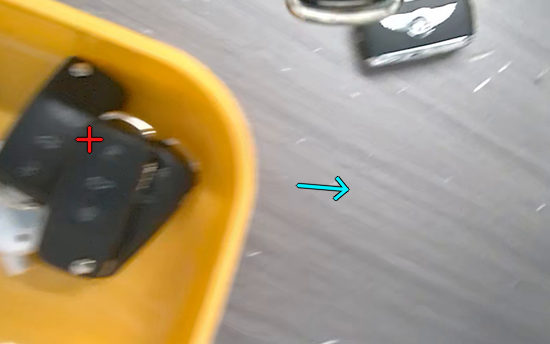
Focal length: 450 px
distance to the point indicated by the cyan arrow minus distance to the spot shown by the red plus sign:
5 centimeters
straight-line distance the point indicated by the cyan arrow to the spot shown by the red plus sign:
13 centimeters
